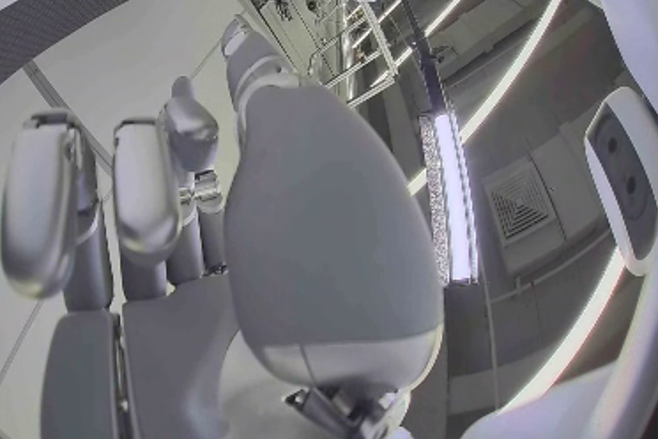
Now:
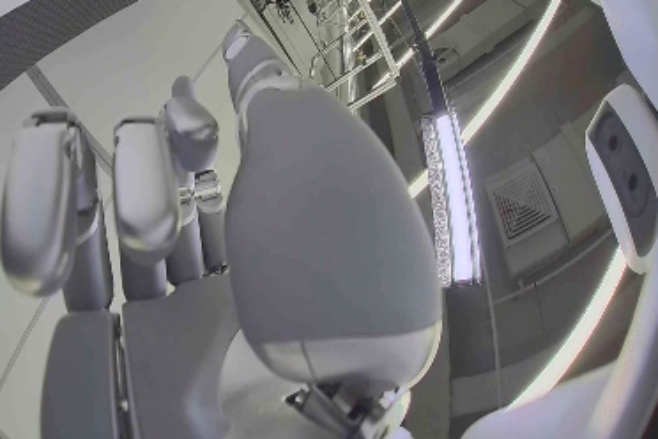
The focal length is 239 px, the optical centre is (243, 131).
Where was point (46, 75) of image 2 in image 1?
[44, 71]
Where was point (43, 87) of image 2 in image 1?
[41, 84]
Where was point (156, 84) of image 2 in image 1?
[155, 80]
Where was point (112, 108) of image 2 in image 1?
[111, 106]
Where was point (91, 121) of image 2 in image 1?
[90, 120]
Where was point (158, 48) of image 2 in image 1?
[156, 45]
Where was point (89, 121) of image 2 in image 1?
[88, 120]
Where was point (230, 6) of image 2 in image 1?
[229, 2]
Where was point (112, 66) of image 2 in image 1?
[110, 62]
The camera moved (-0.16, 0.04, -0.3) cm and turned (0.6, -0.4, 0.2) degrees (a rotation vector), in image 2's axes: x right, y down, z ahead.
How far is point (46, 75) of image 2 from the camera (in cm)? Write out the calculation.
Match in image 1: (44, 71)
Lens distortion: too large to triangulate
Depth ≈ 80.4 cm
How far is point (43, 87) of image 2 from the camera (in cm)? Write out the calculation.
Match in image 1: (41, 84)
Lens distortion: too large to triangulate
Depth ≈ 78.4 cm
